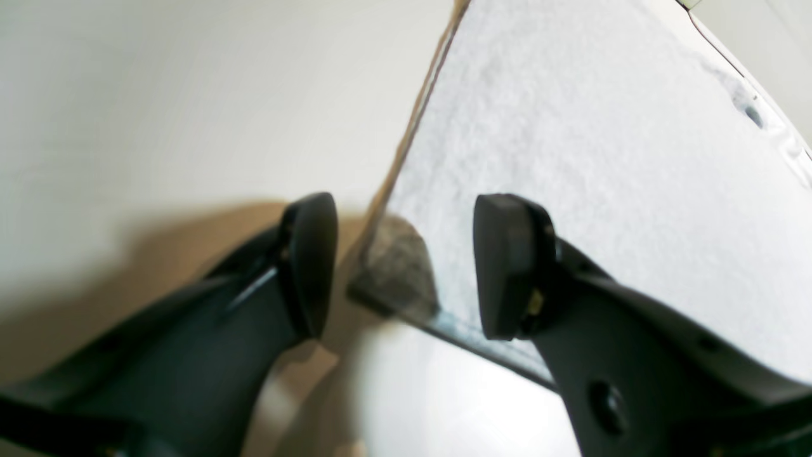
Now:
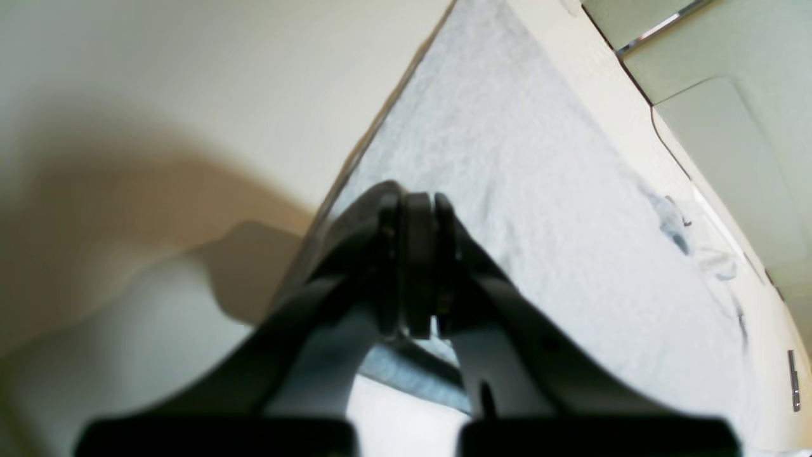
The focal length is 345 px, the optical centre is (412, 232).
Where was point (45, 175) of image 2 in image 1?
out of view
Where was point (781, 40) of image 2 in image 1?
out of view
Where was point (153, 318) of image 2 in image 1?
[335, 47]
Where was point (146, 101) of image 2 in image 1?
out of view
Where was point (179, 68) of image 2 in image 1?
out of view
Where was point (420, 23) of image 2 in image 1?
out of view
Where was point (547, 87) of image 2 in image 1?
out of view
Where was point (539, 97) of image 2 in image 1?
out of view
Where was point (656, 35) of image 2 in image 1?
out of view
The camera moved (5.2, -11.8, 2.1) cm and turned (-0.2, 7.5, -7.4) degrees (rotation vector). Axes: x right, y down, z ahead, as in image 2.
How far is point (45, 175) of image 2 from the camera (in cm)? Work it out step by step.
In image 1: out of view, so can't triangulate
Depth: about 11.9 cm
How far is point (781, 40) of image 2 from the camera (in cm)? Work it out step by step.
In image 1: out of view, so can't triangulate
Depth: about 41.3 cm
